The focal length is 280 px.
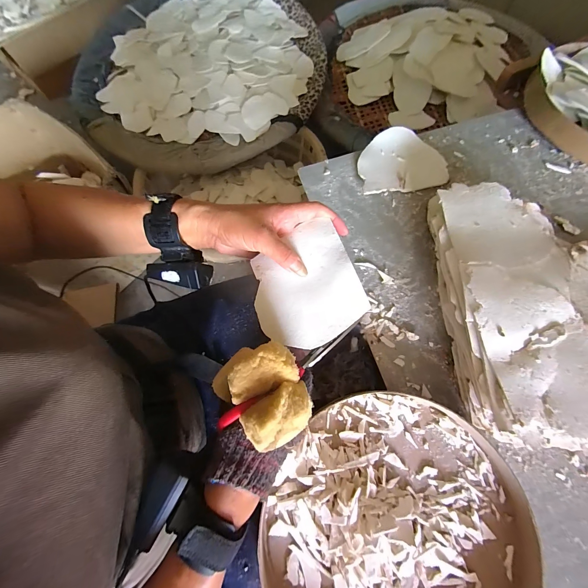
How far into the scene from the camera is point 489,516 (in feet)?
1.112

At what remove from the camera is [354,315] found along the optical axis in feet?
0.938

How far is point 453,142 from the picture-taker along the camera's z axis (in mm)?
517

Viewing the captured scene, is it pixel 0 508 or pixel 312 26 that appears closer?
pixel 0 508

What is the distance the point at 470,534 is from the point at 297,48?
132.6 centimetres

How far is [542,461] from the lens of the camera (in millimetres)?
361

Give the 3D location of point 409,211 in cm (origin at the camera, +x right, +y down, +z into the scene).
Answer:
(19.7, -14.0, 47.4)

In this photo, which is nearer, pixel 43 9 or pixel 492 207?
pixel 492 207

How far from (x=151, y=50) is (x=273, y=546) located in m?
1.447

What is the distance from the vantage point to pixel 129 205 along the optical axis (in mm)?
283

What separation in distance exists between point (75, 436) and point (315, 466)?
0.269 metres

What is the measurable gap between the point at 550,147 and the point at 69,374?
764 millimetres

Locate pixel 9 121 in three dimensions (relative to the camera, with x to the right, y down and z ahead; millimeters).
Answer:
(-952, -577, 933)

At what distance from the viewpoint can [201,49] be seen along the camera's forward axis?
3.244ft

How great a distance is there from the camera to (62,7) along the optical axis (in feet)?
4.004

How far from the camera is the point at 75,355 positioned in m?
0.191

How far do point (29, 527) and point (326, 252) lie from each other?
0.289 metres

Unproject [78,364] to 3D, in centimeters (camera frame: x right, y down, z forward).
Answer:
(-14.7, 4.8, 19.0)

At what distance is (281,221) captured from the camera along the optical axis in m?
0.296

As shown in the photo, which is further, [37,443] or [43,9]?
[43,9]

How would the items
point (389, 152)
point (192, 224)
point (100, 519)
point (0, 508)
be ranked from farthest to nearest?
point (389, 152) → point (192, 224) → point (100, 519) → point (0, 508)

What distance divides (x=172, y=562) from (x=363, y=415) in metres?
0.251

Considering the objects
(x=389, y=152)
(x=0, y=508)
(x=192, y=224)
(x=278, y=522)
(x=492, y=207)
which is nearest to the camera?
(x=0, y=508)
